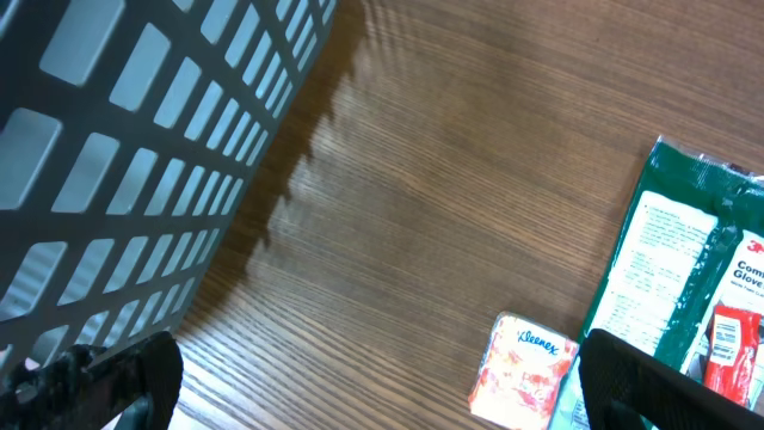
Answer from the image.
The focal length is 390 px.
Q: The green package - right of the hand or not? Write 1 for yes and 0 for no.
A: 1
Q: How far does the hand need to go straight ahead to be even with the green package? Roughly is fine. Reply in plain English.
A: About 162 mm along the axis.
